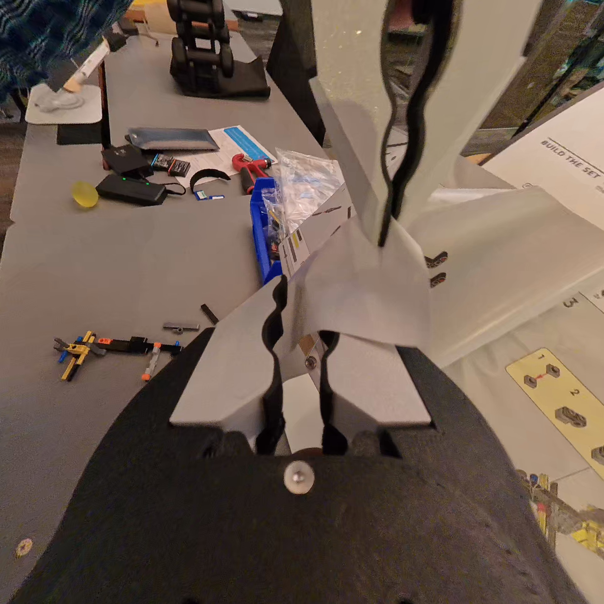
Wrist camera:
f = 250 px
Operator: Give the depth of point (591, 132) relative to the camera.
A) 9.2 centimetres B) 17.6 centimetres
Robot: B
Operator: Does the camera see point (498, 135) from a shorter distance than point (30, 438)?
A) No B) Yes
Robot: A
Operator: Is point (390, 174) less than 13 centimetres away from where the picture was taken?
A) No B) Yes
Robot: A
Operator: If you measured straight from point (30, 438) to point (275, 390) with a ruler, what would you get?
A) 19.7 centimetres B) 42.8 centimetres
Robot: B
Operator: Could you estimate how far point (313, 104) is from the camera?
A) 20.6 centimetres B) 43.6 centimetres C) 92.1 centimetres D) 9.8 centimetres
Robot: C
